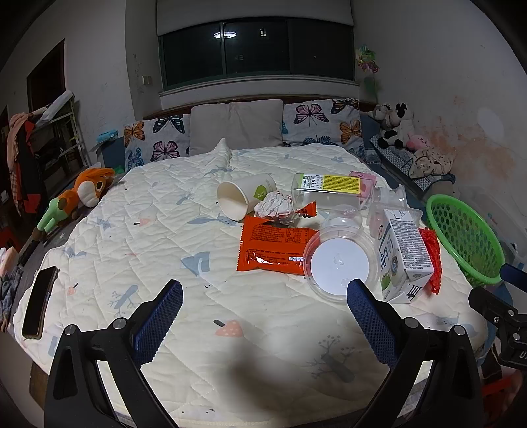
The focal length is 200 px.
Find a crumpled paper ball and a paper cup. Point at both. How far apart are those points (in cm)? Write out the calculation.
Crumpled paper ball: at (275, 204), depth ~ 28.4 cm
Paper cup: at (245, 198), depth ~ 28.8 cm
Gap in the image plane ~ 4.3 cm
Depth gap = 28.8 - 28.4 = 0.4 cm
Total distance = sqrt(gap in the image plane**2 + depth gap**2) = sqrt(4.3**2 + 0.4**2) = 4.3 cm
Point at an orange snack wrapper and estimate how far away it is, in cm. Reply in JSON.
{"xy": [273, 247], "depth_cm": 25.3}
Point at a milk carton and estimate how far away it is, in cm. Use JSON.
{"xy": [407, 254], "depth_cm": 16.8}
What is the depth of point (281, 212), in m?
0.28
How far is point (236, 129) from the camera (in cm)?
109.9
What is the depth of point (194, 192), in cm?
41.5
